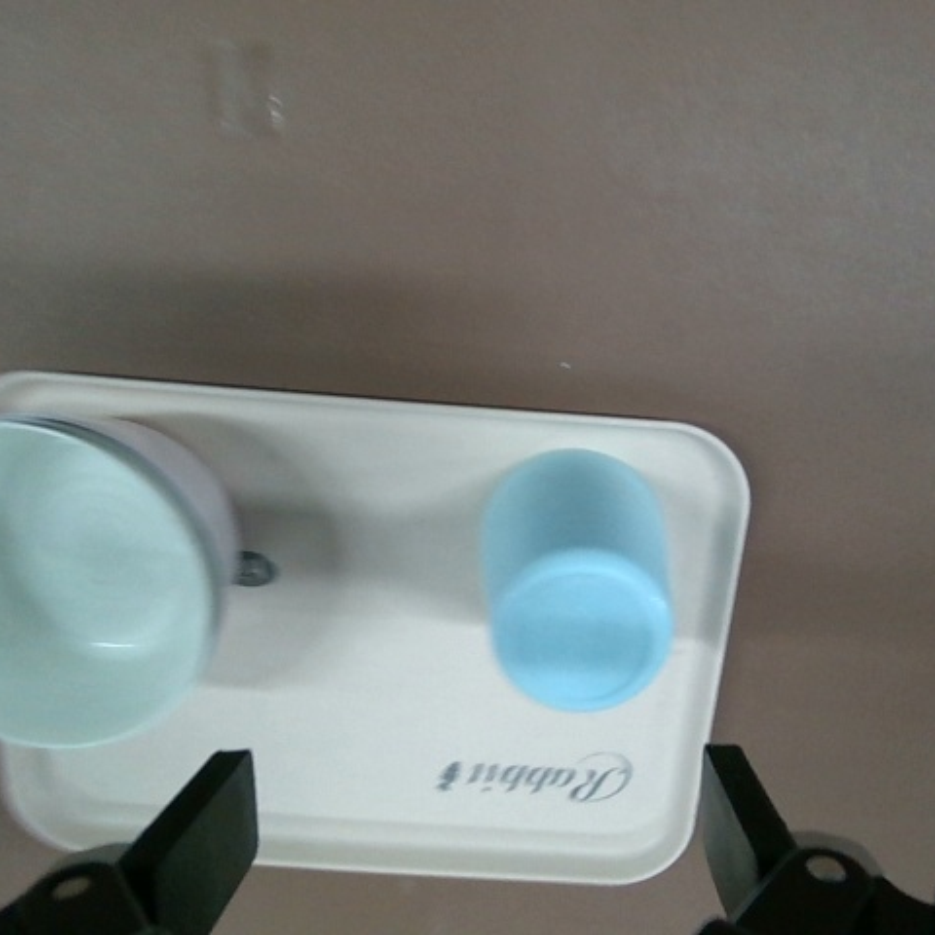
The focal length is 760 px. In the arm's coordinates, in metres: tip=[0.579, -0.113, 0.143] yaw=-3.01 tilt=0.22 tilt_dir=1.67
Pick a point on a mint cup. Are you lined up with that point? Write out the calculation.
Mint cup: at (71, 544)
Going straight down, the gripper lands at: (497, 610)
Gap right in the picture ≈ -0.171 m
Gap up in the picture ≈ -0.003 m
Picture right, in the arm's axes = (cos(yaw), sin(yaw)) = (cos(-3.01), sin(-3.01)) = (-0.991, -0.131)
Picture up, in the arm's axes = (-sin(yaw), cos(yaw)) = (0.131, -0.991)
Move = gap right × picture right + gap up × picture up = -0.171 × (-0.991, -0.131) + (-0.003) × (0.131, -0.991) = (0.169, 0.025) m
New position = tip + move = (0.579, -0.113) + (0.169, 0.025) = (0.748, -0.088) m
Distance to move = √(0.169² + 0.025²) = 0.171 m
Lined up (within 0.02 m)? 0.171 ≥ 0.02, so no
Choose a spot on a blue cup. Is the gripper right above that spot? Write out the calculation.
Blue cup: at (573, 536)
Going straight down, the gripper lands at: (497, 610)
Gap right in the picture ≈ 0.024 m
Gap up in the picture ≈ 0.018 m
Picture right, in the arm's axes = (cos(yaw), sin(yaw)) = (cos(-3.01), sin(-3.01)) = (-0.991, -0.131)
Picture up, in the arm's axes = (-sin(yaw), cos(yaw)) = (0.131, -0.991)
Move = gap right × picture right + gap up × picture up = 0.024 × (-0.991, -0.131) + 0.018 × (0.131, -0.991) = (-0.021, -0.021) m
New position = tip + move = (0.579, -0.113) + (-0.021, -0.021) = (0.558, -0.134) m
Distance to move = √((-0.021)² + (-0.021)²) = 0.030 m
Lined up (within 0.02 m)? 0.030 ≥ 0.02, so no
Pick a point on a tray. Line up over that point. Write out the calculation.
Tray: at (404, 760)
Going straight down, the gripper lands at: (497, 610)
Gap right in the picture ≈ -0.050 m
Gap up in the picture ≈ -0.118 m
Picture right, in the arm's axes = (cos(yaw), sin(yaw)) = (cos(-3.01), sin(-3.01)) = (-0.991, -0.131)
Picture up, in the arm's axes = (-sin(yaw), cos(yaw)) = (0.131, -0.991)
Move = gap right × picture right + gap up × picture up = -0.050 × (-0.991, -0.131) + (-0.118) × (0.131, -0.991) = (0.034, 0.123) m
New position = tip + move = (0.579, -0.113) + (0.034, 0.123) = (0.613, 0.010) m
Distance to move = √(0.034² + 0.123²) = 0.128 m
Lined up before moving (within 0.02 m)? 0.128 ≥ 0.02, so no
